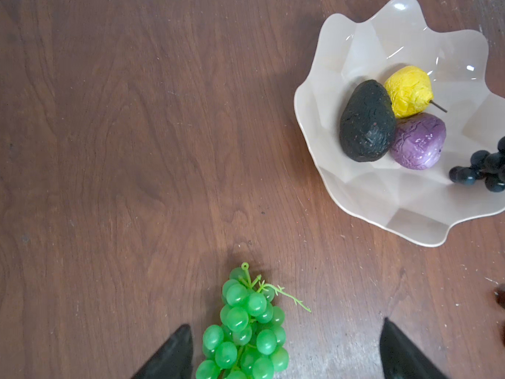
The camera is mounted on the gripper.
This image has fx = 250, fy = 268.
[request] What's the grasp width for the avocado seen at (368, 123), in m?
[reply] I'd say 0.057m.
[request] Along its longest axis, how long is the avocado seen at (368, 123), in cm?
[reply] It comes to about 8.6cm.
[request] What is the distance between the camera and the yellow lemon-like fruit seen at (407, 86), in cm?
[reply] About 27.7cm.
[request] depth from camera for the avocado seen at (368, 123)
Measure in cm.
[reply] 25.3cm, roughly.
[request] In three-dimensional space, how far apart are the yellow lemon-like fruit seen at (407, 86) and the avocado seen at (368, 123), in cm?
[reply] Best guess: 7.3cm.
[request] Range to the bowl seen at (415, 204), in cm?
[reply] 27.7cm.
